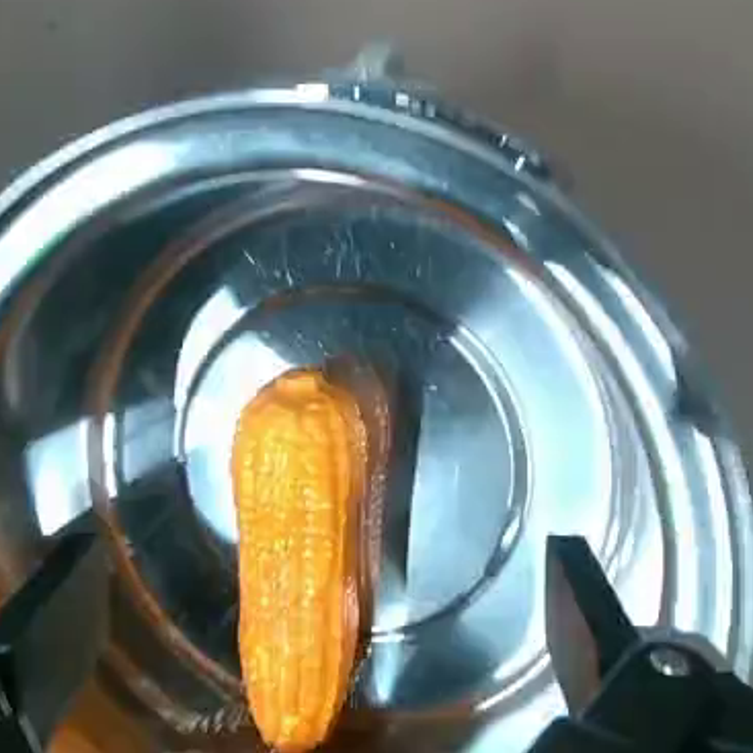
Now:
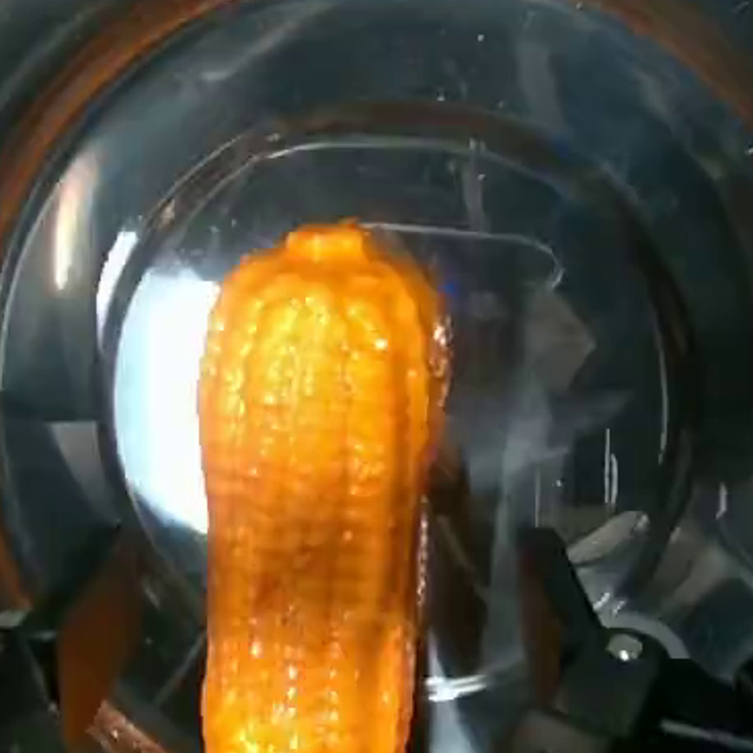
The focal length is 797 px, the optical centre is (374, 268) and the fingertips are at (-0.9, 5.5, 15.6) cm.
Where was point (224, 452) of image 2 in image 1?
[244, 497]
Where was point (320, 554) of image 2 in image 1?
[294, 551]
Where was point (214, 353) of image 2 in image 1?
[238, 444]
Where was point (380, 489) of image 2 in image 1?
[324, 516]
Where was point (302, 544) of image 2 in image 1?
[285, 546]
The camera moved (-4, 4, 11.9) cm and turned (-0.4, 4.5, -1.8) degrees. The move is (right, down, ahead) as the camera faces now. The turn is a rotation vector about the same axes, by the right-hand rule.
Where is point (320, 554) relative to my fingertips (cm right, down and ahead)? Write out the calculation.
In image 1: (294, 551)
Lens distortion: small
With the camera's turn undone = (294, 551) rotated by (0.4, -4.5, 1.8) degrees = (222, 544)
Shift in x = 222 - 320 = -98 px
Pixels from centre = 222 - 374 = -152 px
Depth = (focal length * move right - pixels from centre * move ahead) / shift = (797 * (-4) - (-152) * 11.9) / (-98) = (-3188 - (-1808.8)) / (-98) = -1379.2 / (-98) = 14.1 cm
Right of the camera = (x - centre x) * depth / focal length = (320 - 374) * 14.1 / 797 = -1.0 cm
Down from the camera = (y - centre y) * depth / focal length = (554 - 268) * 14.1 / 797 = 5.1 cm
Offset = (right, down, depth) - fingertips = (-1.0, 5.1, 14.1) - (-0.9, 5.5, 15.6) = (-0.1, -0.4, -1.5) cm
If I closed now, would that point be between the fingertips? yes
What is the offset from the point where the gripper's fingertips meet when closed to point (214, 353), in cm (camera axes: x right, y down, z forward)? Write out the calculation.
In image 1: (238, 444)
Lens distortion: small
With the camera's turn undone = (238, 444) rotated by (0.4, -4.5, 1.8) degrees = (167, 436)
Shift in y = 436 - 353 = 83 px
Pixels from centre = 436 - 268 = 168 px
Depth = (focal length * move down - pixels from centre * move ahead) / shift = (797 * 4 - 168 * 11.9) / 83 = (3188 - 1999.2) / 83 = 1188.8 / 83 = 14.3 cm
Right of the camera = (x - centre x) * depth / focal length = (214 - 374) * 14.3 / 797 = -2.9 cm
Down from the camera = (y - centre y) * depth / focal length = (353 - 268) * 14.3 / 797 = 1.5 cm
Offset = (right, down, depth) - fingertips = (-2.9, 1.5, 14.3) - (-0.9, 5.5, 15.6) = (-2.0, -4.0, -1.3) cm
If I closed now, would that point be between the fingertips? no
